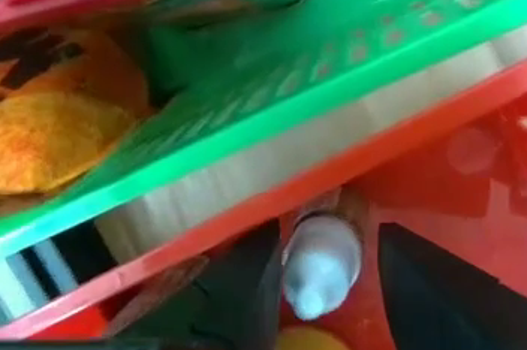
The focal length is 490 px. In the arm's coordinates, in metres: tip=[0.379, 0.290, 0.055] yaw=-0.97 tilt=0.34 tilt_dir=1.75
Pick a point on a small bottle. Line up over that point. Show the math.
Small bottle: at (322, 253)
Spot straight below the gripper: (330, 240)
Error right in the image: about 0.001 m
Error up in the image: about 0.001 m
Image right, in the arm's axes = (cos(yaw), sin(yaw)) = (cos(-0.97), sin(-0.97)) = (0.565, -0.825)
Image up, in the arm's axes = (-sin(yaw), cos(yaw)) = (0.825, 0.565)
Move = error right * image right + error up * image up = 0.001 * (0.565, -0.825) + 0.001 * (0.825, 0.565) = (0.001, 0.000) m
Target = tip + move = (0.379, 0.290) + (0.001, 0.000) = (0.380, 0.290) m
Distance to move = sqrt(0.001^2 + 0.000^2) = 0.001 m
Lined up to begin with (within 0.02 m)? 0.001 < 0.02, so yes
